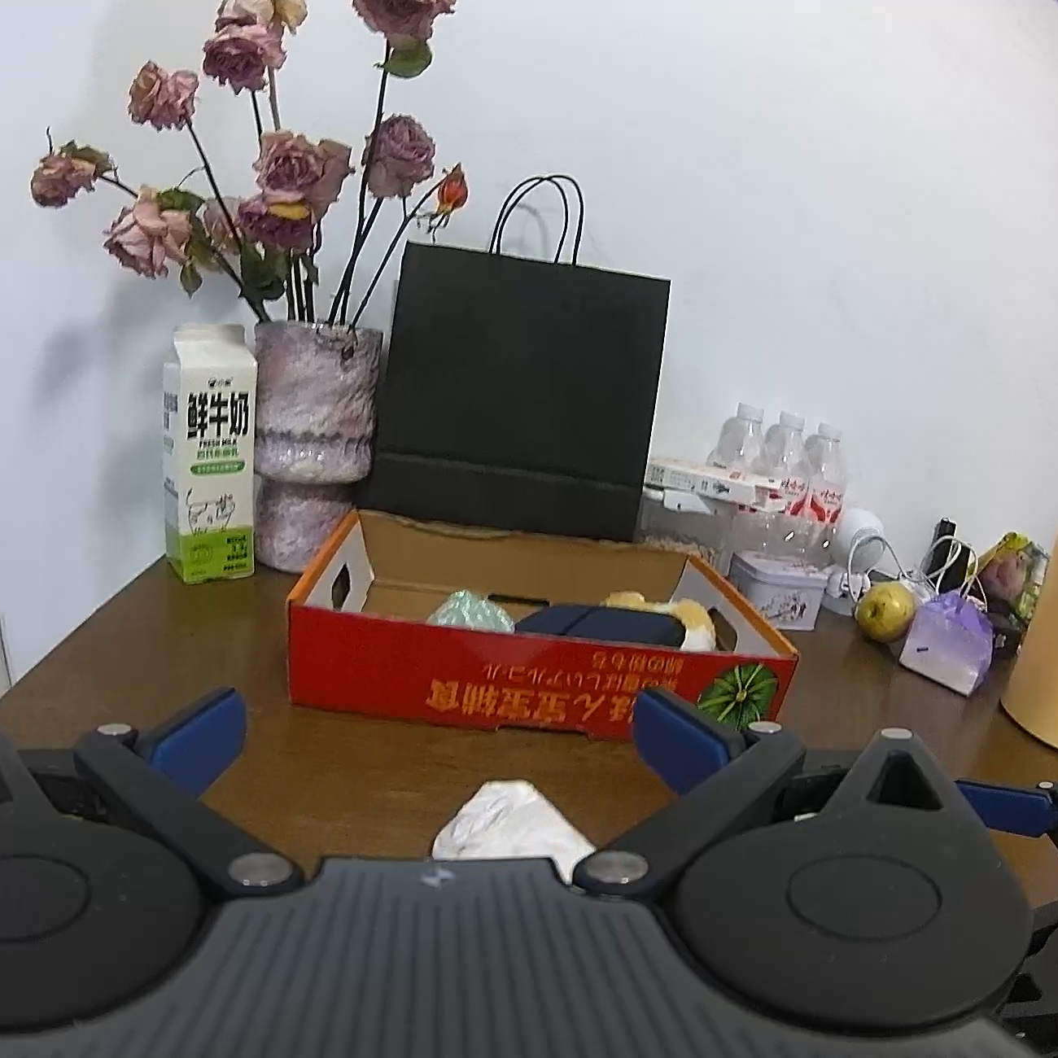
Operator: Moving sideways, through which edge could the milk carton at pixel (209, 383) leave the frame after the shorter trip: right or left?
Robot: left
Operator: Sliding the milk carton at pixel (209, 383) straight sideways out of the frame, which way is the longer trip, left or right?
Robot: right
